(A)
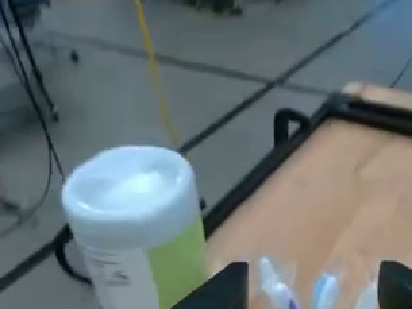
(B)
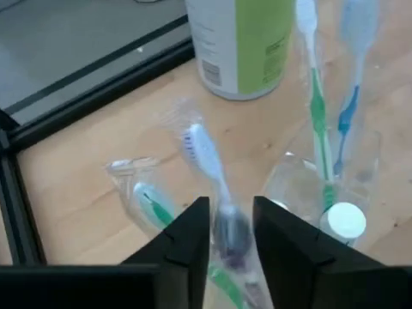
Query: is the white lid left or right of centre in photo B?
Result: right
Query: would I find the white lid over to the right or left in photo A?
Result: left
